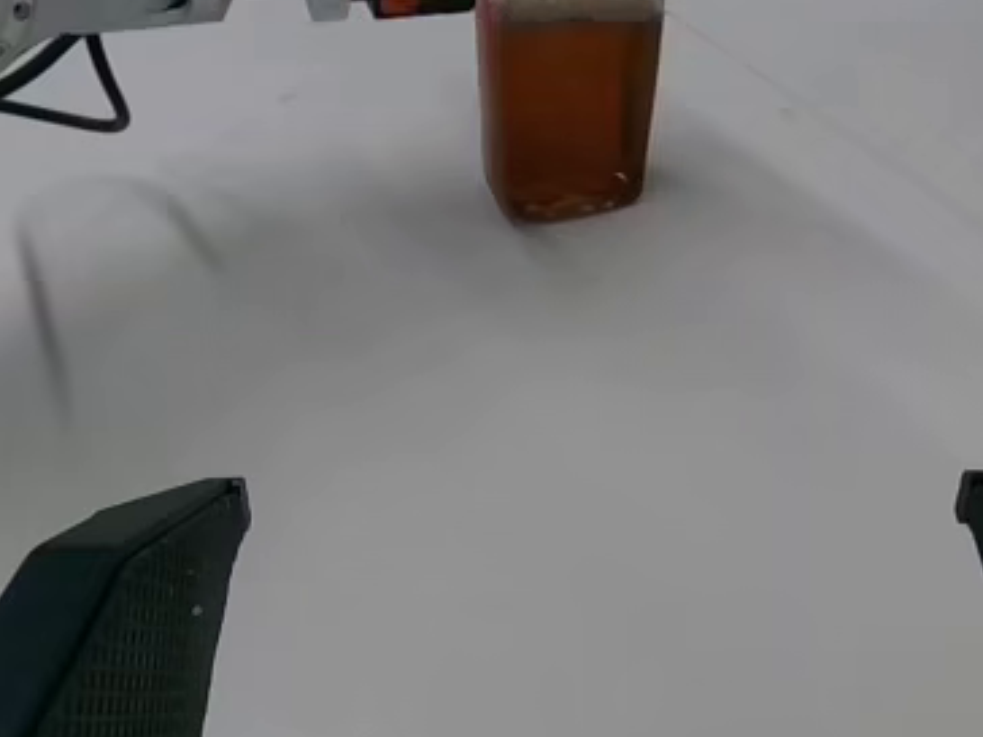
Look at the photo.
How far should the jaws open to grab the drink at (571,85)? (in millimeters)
58 mm
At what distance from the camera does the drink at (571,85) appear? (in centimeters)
35.0 cm
